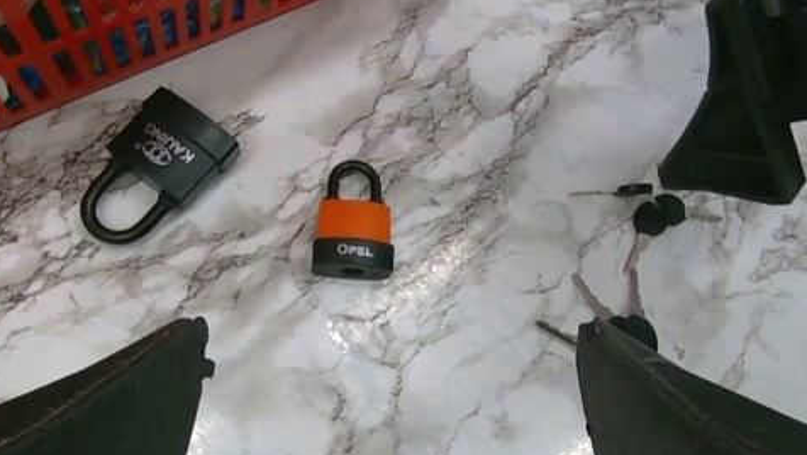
**How far is the black padlock near column 170, row 143 from my fingertips, in centimetres? Return JSON.**
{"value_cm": 26.1}

